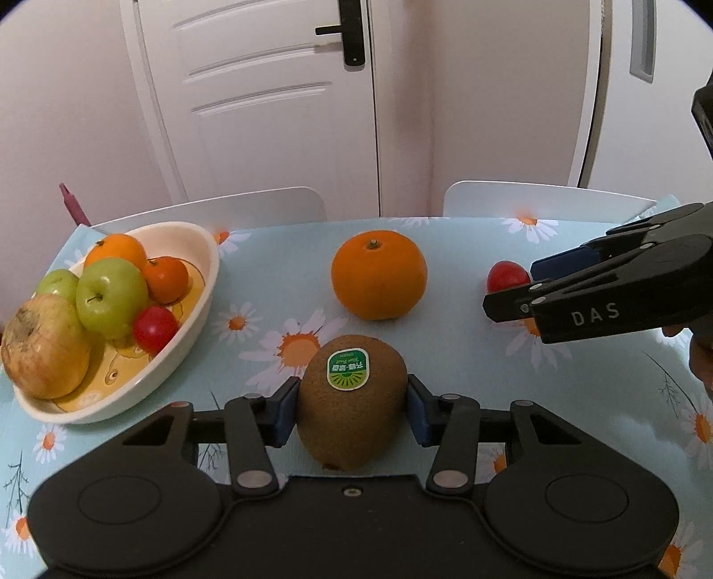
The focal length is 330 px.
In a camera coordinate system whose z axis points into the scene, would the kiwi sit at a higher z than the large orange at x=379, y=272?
no
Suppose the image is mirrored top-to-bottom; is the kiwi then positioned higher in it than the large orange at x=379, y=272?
yes
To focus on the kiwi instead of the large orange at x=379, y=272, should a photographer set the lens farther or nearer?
nearer
